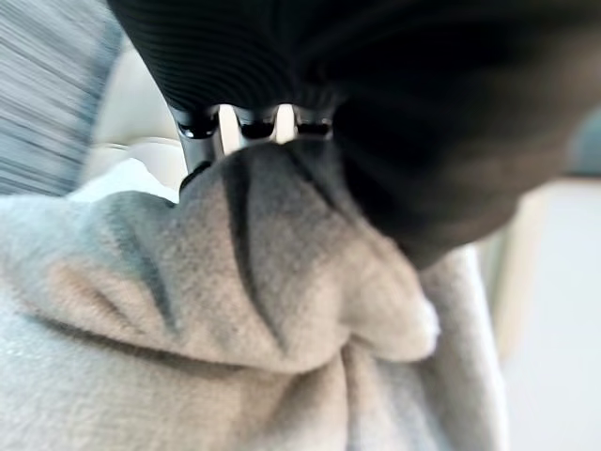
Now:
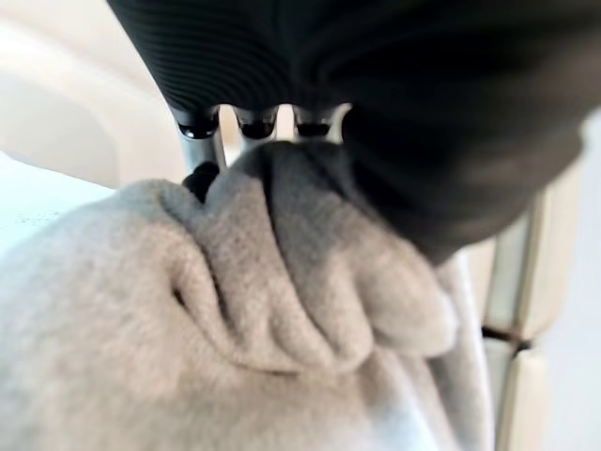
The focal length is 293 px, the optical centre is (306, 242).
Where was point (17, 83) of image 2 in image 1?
hidden
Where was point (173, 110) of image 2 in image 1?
on the gripper
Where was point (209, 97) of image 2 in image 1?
on the gripper
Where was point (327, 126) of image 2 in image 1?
on the gripper
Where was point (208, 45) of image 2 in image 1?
on the gripper
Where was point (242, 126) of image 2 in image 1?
on the gripper
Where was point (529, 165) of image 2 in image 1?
on the gripper
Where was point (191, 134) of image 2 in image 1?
on the gripper
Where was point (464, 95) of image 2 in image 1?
on the gripper
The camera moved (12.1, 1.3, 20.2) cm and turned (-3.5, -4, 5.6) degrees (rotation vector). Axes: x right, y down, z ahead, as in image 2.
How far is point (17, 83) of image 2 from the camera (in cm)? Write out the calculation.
In image 1: hidden, so can't triangulate
Depth by eye ≈ 20.9 cm
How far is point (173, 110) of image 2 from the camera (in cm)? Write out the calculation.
In image 1: it moves with the camera, so can't triangulate
Depth by eye ≈ 10.4 cm
